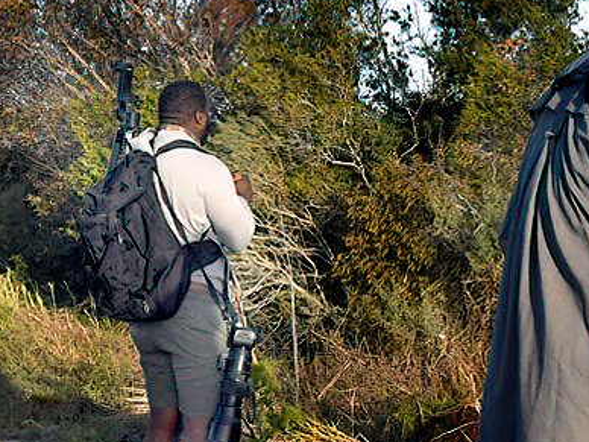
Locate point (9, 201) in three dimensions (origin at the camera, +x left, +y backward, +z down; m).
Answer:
(3.60, -19.67, -0.25)

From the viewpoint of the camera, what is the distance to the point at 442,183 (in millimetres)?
10605

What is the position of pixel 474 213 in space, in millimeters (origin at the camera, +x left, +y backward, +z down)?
(-1177, -10390, -48)

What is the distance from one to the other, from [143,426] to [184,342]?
3395mm

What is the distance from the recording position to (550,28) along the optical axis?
11.0 metres

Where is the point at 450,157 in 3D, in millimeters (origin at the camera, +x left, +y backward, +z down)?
(-1051, -10737, -432)

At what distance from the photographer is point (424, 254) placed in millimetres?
9943

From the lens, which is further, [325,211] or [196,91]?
[325,211]

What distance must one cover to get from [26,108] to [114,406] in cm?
890

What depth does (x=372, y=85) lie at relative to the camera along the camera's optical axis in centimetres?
1165

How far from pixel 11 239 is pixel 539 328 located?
17.3m

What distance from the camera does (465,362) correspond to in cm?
725

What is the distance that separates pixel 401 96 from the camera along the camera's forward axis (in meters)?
11.5

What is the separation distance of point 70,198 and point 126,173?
9.39m

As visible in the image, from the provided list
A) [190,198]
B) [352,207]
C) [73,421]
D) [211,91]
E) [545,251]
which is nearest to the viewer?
[545,251]

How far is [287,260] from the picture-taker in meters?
11.1

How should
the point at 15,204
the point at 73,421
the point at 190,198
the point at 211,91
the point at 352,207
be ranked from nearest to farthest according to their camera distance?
the point at 190,198 → the point at 73,421 → the point at 352,207 → the point at 211,91 → the point at 15,204

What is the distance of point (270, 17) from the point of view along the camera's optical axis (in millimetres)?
15594

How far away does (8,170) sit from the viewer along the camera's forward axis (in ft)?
65.4

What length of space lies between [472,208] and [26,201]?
9177mm

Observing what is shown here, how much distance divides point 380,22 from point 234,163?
161cm

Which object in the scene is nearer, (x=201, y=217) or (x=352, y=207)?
(x=201, y=217)

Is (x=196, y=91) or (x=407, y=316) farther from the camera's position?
(x=407, y=316)
